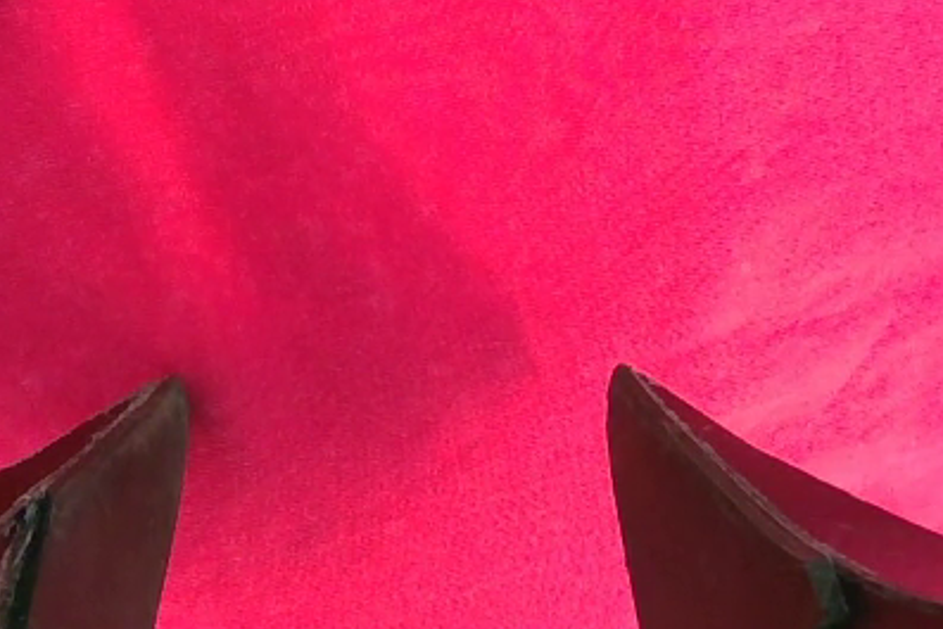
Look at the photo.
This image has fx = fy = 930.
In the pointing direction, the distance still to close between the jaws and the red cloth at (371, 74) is 0.033 metres.
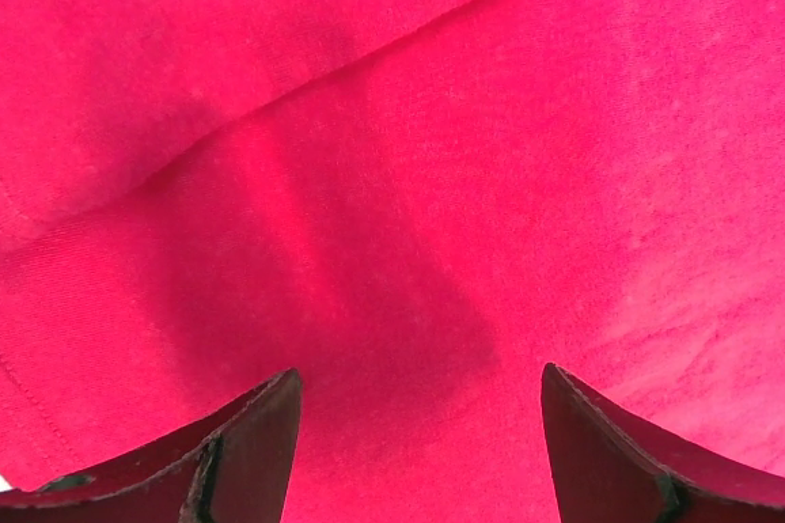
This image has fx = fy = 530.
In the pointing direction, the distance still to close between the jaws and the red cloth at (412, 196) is 0.034 metres.
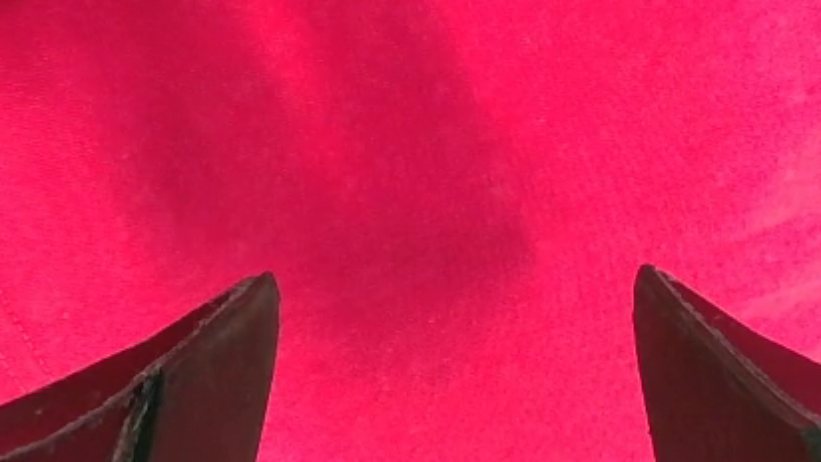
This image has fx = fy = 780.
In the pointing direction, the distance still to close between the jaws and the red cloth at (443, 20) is 0.045 metres.
